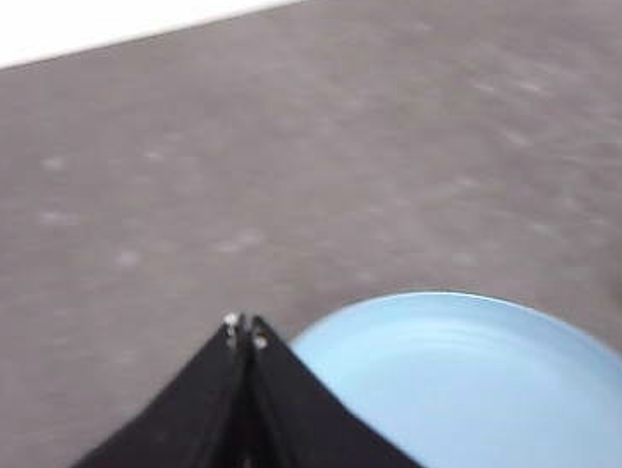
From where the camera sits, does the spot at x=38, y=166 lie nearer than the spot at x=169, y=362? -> nope
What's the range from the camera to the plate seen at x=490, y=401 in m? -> 0.427 m
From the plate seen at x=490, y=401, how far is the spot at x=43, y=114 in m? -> 0.449 m
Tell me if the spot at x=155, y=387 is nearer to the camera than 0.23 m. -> nope
